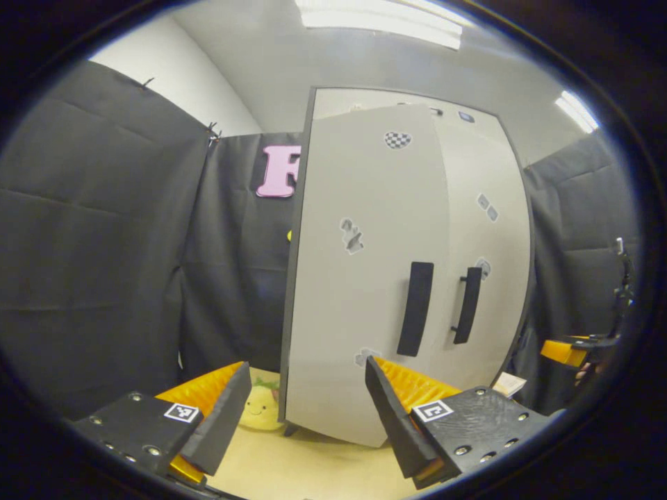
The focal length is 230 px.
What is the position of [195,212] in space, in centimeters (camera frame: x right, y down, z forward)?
(-71.2, -22.6, 98.0)

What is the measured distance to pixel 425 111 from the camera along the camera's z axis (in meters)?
0.33

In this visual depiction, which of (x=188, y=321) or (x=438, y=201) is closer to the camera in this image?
(x=438, y=201)

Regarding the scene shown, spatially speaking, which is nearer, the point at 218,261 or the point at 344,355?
the point at 344,355

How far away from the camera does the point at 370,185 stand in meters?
0.39

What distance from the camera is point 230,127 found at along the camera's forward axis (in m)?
1.64

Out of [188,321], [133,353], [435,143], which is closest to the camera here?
[435,143]

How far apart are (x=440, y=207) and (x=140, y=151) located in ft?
3.66

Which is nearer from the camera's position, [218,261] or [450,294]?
[450,294]

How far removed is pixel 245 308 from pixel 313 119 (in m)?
0.93

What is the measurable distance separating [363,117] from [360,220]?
26.0 cm

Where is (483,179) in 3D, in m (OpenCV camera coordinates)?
(0.367, -0.190, 0.420)

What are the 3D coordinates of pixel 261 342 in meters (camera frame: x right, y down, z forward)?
(-0.337, 0.508, 0.946)

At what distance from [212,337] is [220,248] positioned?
1.679ft

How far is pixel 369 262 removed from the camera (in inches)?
14.88

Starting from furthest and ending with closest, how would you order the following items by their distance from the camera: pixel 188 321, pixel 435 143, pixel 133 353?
1. pixel 188 321
2. pixel 133 353
3. pixel 435 143

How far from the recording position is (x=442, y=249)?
31.9 centimetres

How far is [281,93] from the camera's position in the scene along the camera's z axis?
5.600 feet

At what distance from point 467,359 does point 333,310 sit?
0.37 metres

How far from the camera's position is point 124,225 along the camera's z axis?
581mm

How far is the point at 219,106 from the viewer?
137.9 centimetres

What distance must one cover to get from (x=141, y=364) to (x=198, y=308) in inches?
17.90

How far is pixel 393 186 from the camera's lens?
1.203ft
